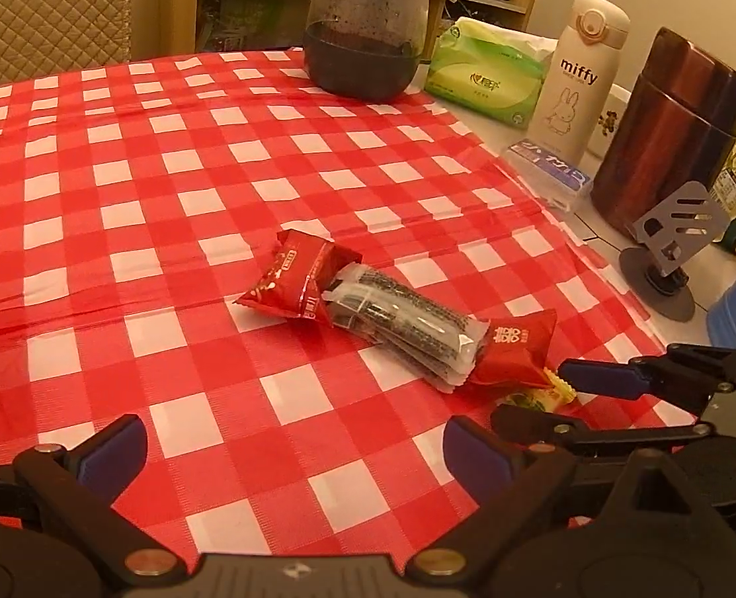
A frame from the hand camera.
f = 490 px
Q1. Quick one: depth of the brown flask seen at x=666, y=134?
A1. 364 mm

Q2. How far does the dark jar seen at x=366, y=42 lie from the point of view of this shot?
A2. 439 mm

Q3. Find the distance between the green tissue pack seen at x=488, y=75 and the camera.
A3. 524 mm

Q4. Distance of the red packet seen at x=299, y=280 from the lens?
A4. 250 mm

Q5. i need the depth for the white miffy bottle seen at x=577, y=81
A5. 420 mm

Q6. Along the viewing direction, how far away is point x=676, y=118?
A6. 351 mm

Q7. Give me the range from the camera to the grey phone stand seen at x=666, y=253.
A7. 339 mm

